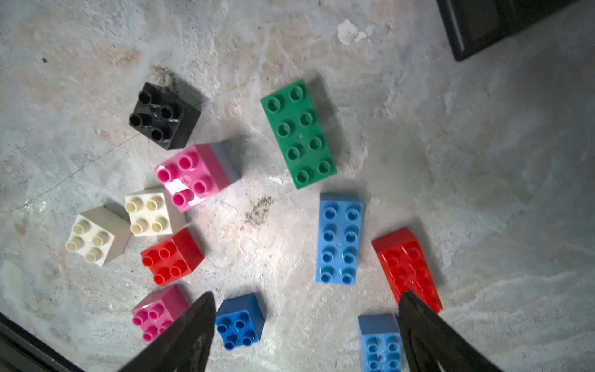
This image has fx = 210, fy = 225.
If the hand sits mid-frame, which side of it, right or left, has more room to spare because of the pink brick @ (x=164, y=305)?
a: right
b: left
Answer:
a
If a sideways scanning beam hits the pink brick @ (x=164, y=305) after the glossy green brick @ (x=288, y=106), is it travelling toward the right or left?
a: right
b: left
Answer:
b
